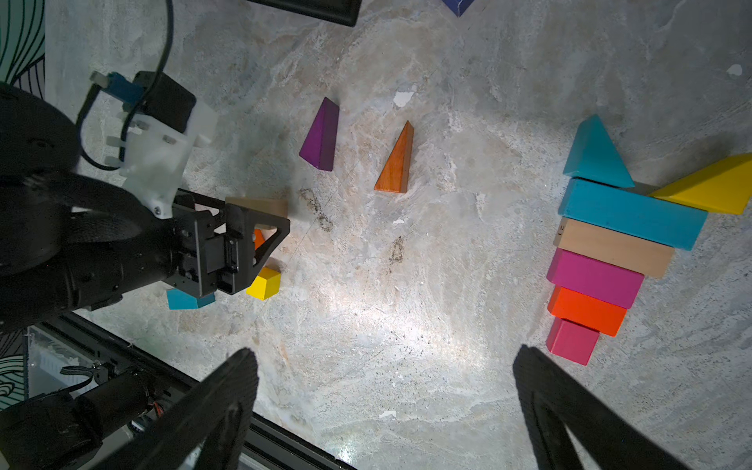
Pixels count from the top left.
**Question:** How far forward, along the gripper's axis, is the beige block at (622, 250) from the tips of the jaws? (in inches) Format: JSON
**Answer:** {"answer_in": 4.9}

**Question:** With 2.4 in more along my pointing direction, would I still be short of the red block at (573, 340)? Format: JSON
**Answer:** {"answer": true}

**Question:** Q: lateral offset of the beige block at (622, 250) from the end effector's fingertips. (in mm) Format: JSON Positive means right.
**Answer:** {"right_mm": 192}

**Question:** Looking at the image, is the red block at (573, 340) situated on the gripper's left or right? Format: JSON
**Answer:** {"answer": "right"}

